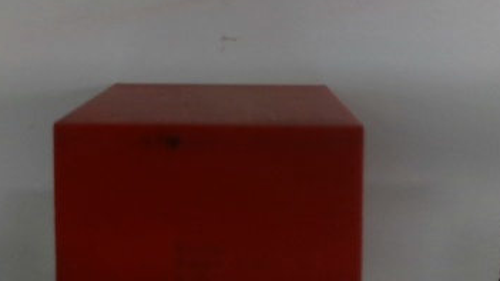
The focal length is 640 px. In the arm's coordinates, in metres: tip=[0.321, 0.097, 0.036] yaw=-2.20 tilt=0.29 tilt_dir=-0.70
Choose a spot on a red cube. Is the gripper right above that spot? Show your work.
Red cube: at (207, 210)
Spot straight below the gripper: (255, 258)
Error right in the image: about -0.008 m
Error up in the image: about 0.015 m
Image right, in the arm's axes = (cos(yaw), sin(yaw)) = (cos(-2.20), sin(-2.20)) = (-0.589, -0.808)
Image up, in the arm's axes = (-sin(yaw), cos(yaw)) = (0.808, -0.589)
Move = error right * image right + error up * image up = -0.008 * (-0.589, -0.808) + 0.015 * (0.808, -0.589) = (0.017, -0.002) m
Goal = tip + move = (0.321, 0.097) + (0.017, -0.002) = (0.338, 0.095) m
Distance to move = sqrt(0.017^2 + (-0.002)^2) = 0.017 m
Lined up (within 0.02 m)? 0.017 < 0.02, so yes
